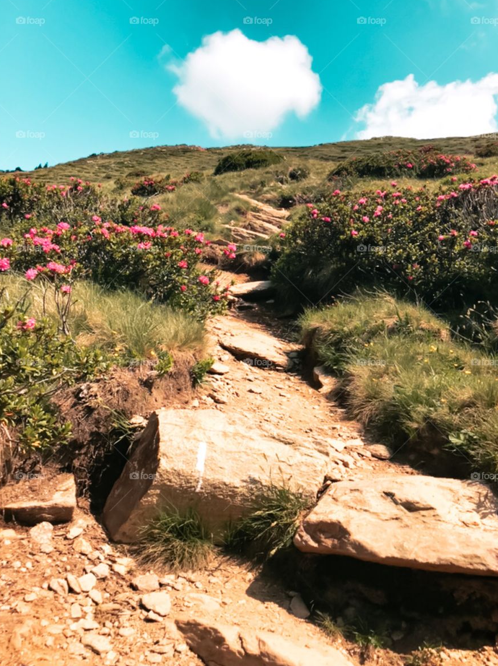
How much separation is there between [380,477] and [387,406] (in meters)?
1.09

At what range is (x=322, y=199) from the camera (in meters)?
13.1

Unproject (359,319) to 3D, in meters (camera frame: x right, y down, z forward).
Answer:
(1.48, -0.18, 6.13)

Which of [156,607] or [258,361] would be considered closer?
[156,607]

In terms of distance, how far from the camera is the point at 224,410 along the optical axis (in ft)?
15.0

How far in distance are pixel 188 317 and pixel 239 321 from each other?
2099 mm

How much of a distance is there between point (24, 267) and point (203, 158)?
1418 inches

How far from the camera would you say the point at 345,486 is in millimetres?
3405

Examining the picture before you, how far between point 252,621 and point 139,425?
184 centimetres

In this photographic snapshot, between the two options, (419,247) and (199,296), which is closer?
(199,296)

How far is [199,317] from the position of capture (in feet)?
19.5

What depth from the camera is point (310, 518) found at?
3.13 m

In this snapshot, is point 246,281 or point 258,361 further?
point 246,281

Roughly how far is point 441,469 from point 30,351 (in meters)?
3.34

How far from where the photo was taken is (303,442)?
3.87m

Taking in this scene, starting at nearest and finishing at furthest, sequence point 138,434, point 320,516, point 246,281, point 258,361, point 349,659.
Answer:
point 349,659, point 320,516, point 138,434, point 258,361, point 246,281

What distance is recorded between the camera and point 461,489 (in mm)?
3182

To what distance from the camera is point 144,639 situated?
8.83ft

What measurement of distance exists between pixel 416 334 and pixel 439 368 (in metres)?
1.07

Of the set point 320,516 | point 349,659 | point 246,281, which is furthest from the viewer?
point 246,281

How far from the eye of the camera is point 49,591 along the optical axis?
2938 mm

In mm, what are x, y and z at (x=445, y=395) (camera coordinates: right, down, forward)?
(1744, 556, 4074)

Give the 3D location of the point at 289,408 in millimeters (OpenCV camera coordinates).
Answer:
(433, 812, 4948)
